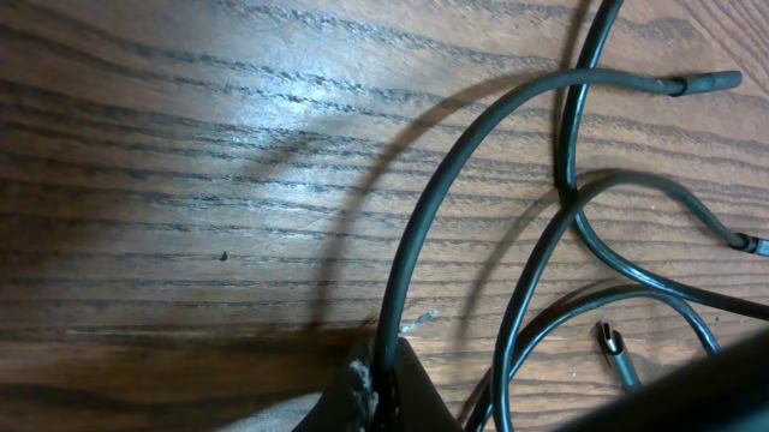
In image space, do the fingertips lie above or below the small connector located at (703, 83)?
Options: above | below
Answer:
below
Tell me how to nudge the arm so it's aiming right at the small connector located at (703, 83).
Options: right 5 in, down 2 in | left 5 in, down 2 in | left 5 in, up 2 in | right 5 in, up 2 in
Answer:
right 5 in, up 2 in
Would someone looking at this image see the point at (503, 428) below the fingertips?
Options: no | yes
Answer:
yes
